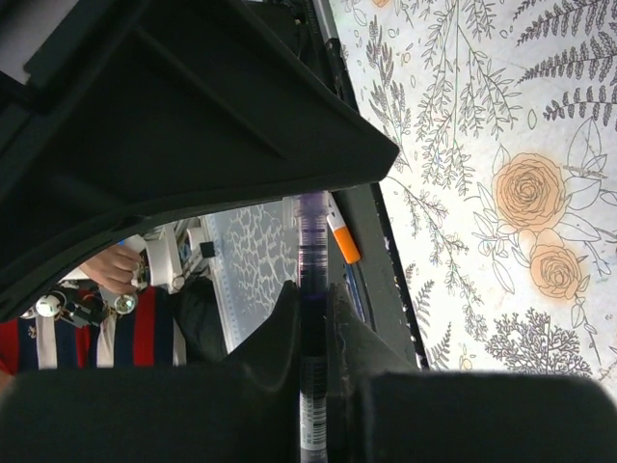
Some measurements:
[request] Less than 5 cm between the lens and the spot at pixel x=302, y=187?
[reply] no
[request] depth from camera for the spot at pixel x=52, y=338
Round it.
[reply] 91 cm
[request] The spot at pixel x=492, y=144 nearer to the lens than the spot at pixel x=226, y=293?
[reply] yes
